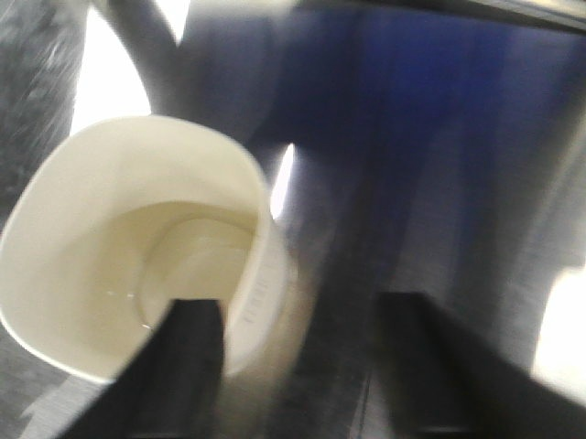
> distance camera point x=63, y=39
about 45.2 cm
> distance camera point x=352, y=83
about 40.1 cm
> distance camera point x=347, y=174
about 36.7 cm
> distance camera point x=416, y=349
about 8.7 cm
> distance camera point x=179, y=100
about 41.2 cm
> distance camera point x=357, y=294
about 33.0 cm
